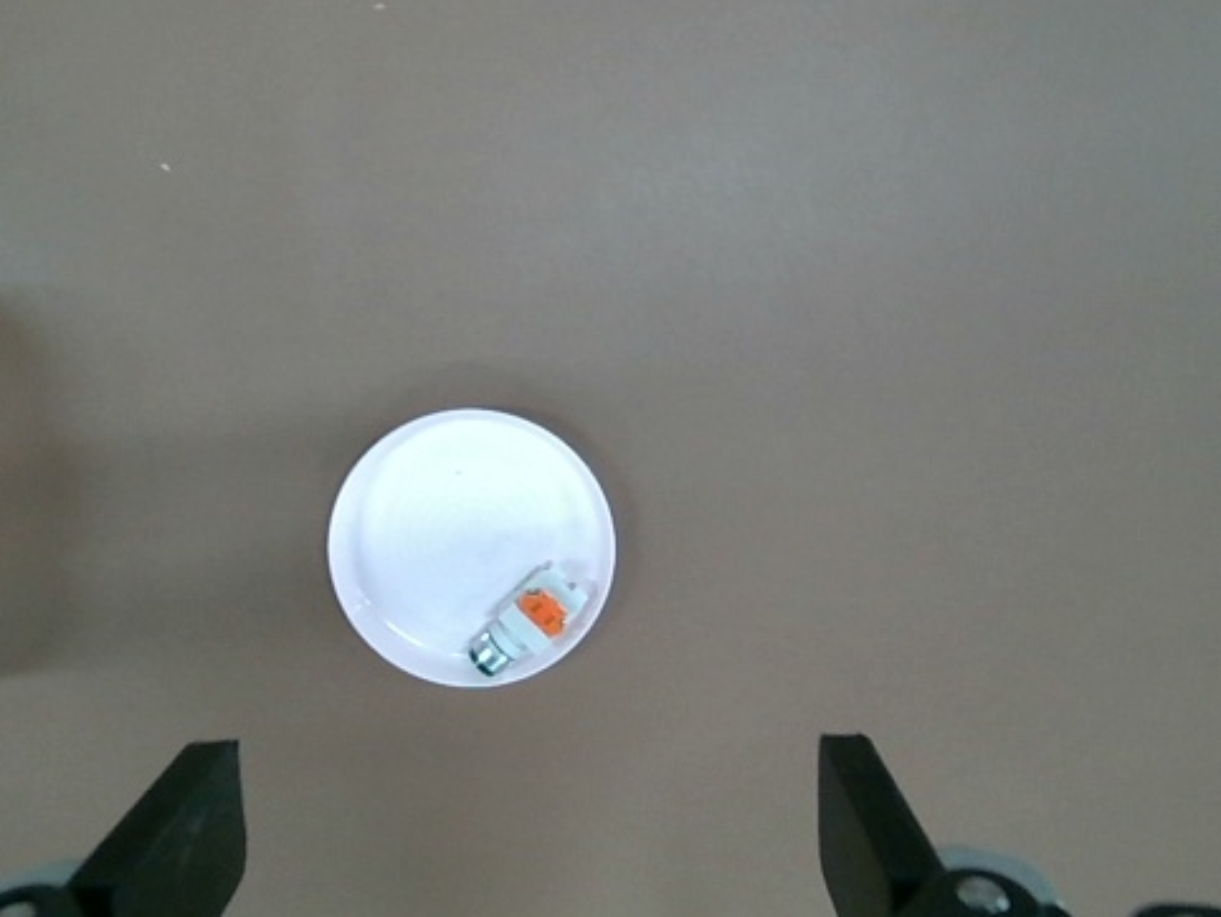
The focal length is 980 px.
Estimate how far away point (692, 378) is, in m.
0.644
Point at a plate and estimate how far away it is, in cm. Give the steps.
Location: (469, 523)
Edges: (328, 548), (616, 548)
Span in the image = 616 - 328 = 288 px
Physical span ≈ 18.6 cm
Distance = focal length · physical span / span in the image = 980 · 18.6 / 288 = 63.3 cm
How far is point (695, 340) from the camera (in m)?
0.641
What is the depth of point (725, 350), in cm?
64.2
